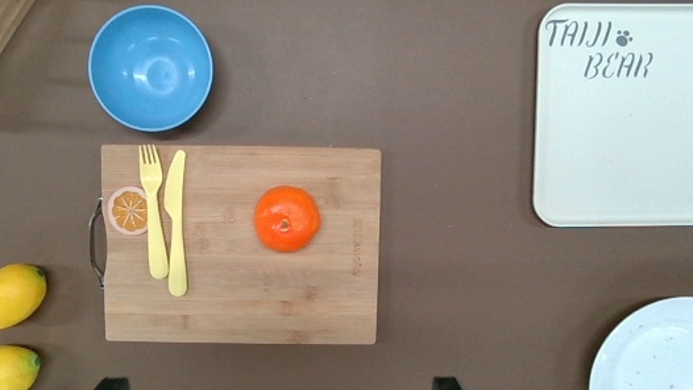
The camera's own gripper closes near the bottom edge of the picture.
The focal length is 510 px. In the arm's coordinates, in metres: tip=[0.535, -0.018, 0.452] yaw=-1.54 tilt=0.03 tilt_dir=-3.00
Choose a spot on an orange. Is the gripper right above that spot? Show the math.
Orange: pixel (286, 210)
Going straight down, the gripper lands at: (304, 209)
Offset right in the picture ≈ -0.019 m
Offset up in the picture ≈ 0.001 m
Picture right, in the arm's axes = (cos(yaw), sin(yaw)) = (cos(-1.54), sin(-1.54)) = (0.031, -1.000)
Picture up, in the arm's axes = (-sin(yaw), cos(yaw)) = (1.000, 0.031)
Move = offset right × picture right + offset up × picture up = -0.019 × (0.031, -1.000) + 0.001 × (1.000, 0.031) = (0.000, 0.019) m
Goal = tip + move = (0.535, -0.018) + (0.000, 0.019) = (0.535, 0.001) m
Distance to move = √(0.000² + 0.019²) = 0.019 m
Lined up (within 0.02 m)? 0.019 < 0.02, so yes
